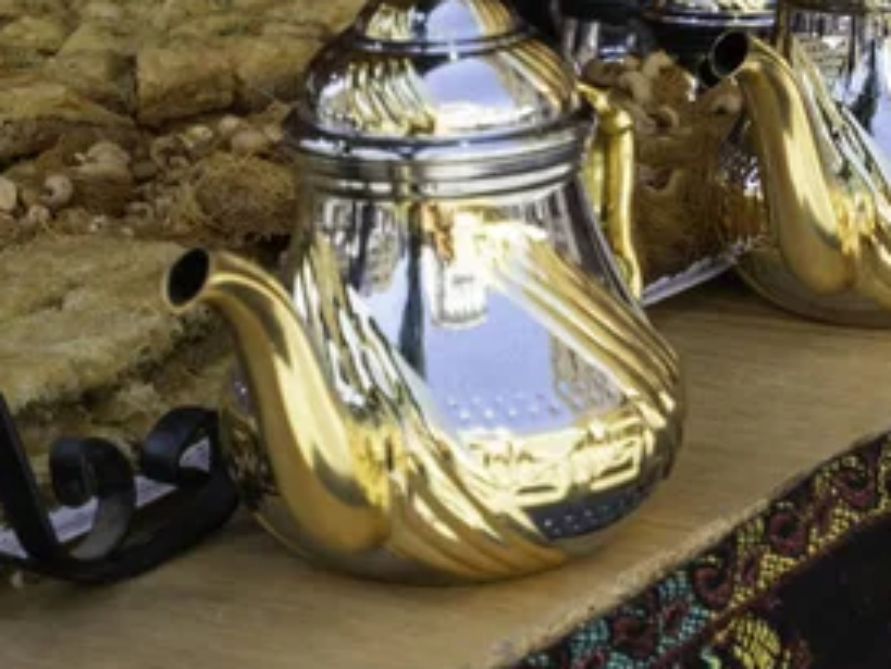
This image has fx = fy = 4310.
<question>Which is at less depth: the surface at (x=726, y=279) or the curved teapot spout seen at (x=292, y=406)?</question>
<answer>the curved teapot spout seen at (x=292, y=406)</answer>
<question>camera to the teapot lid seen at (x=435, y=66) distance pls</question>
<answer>1.40 m</answer>
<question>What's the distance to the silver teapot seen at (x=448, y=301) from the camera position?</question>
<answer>1.39 m</answer>
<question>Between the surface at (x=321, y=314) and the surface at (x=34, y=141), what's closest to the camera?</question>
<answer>the surface at (x=321, y=314)</answer>
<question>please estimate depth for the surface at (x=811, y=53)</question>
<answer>1.63 m</answer>
